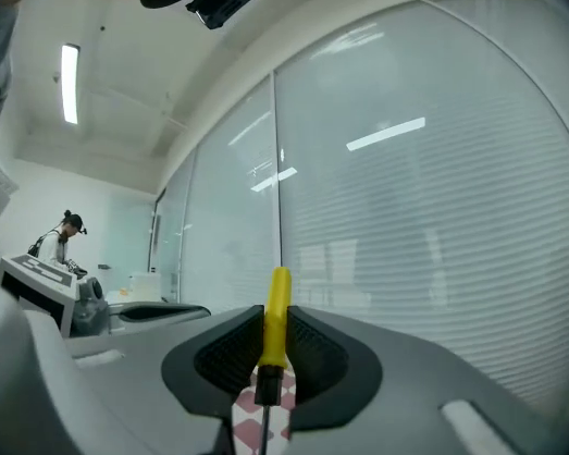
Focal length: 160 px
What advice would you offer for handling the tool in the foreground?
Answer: Grip it firmly by the handle.
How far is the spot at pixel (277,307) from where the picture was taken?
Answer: Maybe 10.8 cm.
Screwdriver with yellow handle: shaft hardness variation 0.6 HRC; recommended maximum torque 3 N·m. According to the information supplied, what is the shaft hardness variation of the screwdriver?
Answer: 0.6 HRC
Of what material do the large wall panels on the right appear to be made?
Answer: The large panels appear to be made of glass.
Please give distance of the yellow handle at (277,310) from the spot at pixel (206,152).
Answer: Looks like 152.2 cm.
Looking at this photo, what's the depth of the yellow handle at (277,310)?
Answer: Estimated at 10.7 cm.
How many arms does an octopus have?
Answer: An octopus has eight arms.
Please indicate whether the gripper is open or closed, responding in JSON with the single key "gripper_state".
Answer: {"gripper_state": "closed"}
